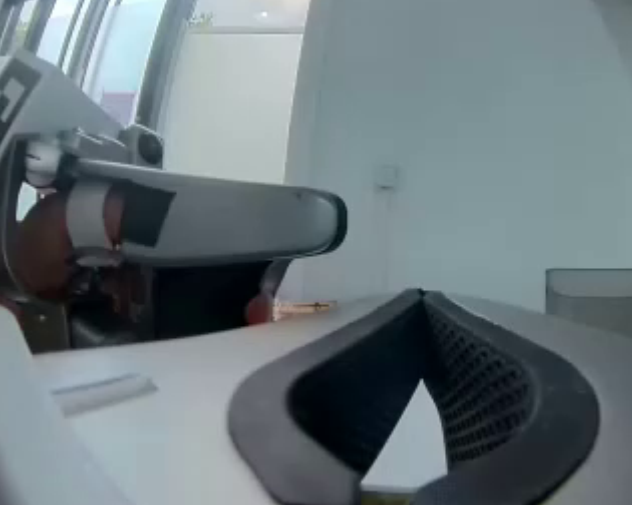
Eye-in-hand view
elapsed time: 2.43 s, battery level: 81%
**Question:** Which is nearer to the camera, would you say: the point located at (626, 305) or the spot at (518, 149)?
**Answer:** Between the point located at (626, 305) and the spot at (518, 149), the one more in the foreground is the point located at (626, 305).

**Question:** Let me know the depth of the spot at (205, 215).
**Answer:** The depth at the spot at (205, 215) is 10.1cm.

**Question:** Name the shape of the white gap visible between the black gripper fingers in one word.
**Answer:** Triangle

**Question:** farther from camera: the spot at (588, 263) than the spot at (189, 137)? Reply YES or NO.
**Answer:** NO.

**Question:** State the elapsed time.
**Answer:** The elapsed time is 2.43 s.

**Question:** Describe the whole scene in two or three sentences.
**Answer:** A black gripper with textured inner surfaces is in the foreground over a smooth white surface. On the left, a grey and black mechanical device reaches across the view. Behind them are a plain pale wall and some tall windows.

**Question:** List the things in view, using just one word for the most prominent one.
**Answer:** Gripper

